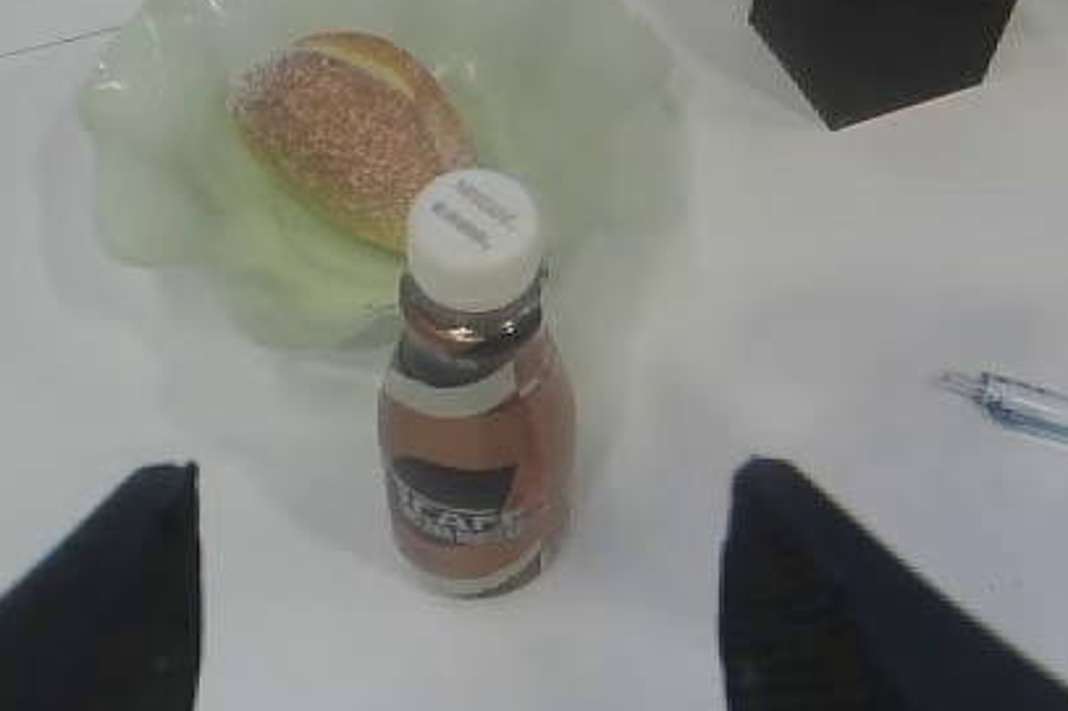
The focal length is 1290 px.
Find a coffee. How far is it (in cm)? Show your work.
Location: (476, 415)
Edge pixels: (381, 383), (570, 383)
Size in the image = 570 - 381 = 189 px
Actual size ≈ 5.1 cm
Distance = focal length · actual size / size in the image = 1290 · 5.1 / 189 = 34.8 cm
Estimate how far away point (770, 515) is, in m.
0.106
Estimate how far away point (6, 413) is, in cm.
45.9
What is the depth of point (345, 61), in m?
0.473
